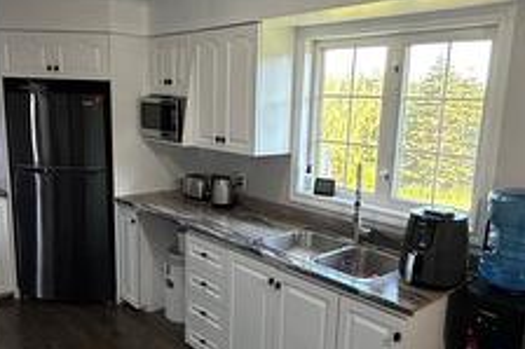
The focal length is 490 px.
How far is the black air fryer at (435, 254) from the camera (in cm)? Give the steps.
Edges: (434, 208), (434, 290)
True span ~ 35.4 cm
Apparent span = 290 - 208 = 82 px
Depth = focal length * true span / apparent span = 490 * 35.4 / 82 = 211.5 cm
